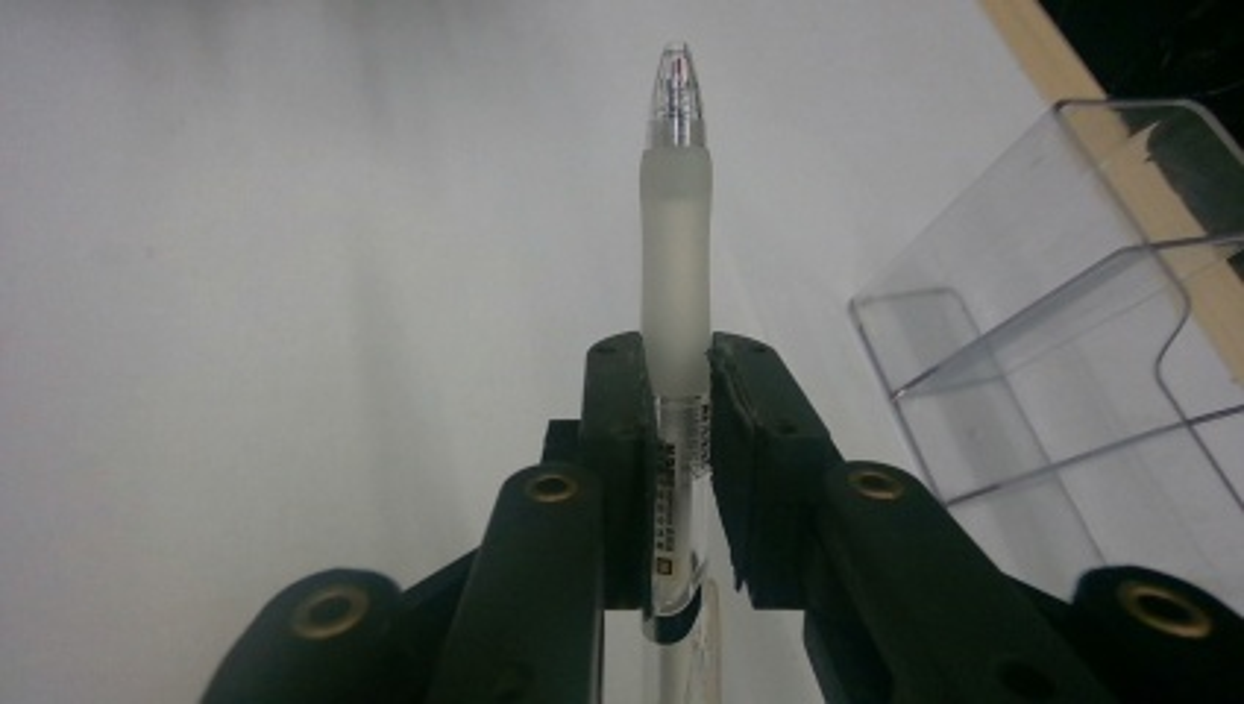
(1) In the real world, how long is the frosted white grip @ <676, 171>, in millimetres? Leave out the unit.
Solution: 32
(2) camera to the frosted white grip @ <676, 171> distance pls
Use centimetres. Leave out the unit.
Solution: 8.1
